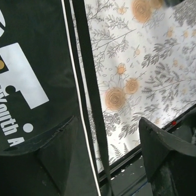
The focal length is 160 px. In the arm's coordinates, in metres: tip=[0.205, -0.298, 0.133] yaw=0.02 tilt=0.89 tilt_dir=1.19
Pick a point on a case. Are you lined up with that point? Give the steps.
Case: at (23, 81)
Where the gripper would land if lowered straight down: (81, 108)
Error right in the image ~ -0.074 m
Error up in the image ~ 0.036 m
Image right, in the arm's axes = (cos(yaw), sin(yaw)) = (cos(0.02), sin(0.02)) = (1.000, 0.020)
Image up, in the arm's axes = (-sin(yaw), cos(yaw)) = (-0.020, 1.000)
Move = error right * image right + error up * image up = -0.074 * (1.000, 0.020) + 0.036 * (-0.020, 1.000) = (-0.075, 0.035) m
Goal = tip + move = (0.205, -0.298) + (-0.075, 0.035) = (0.130, -0.263) m
Length of the move = sqrt((-0.075)**2 + 0.035**2) = 0.083 m
Lined up (within 0.02 m)? 0.083 >= 0.02, so no
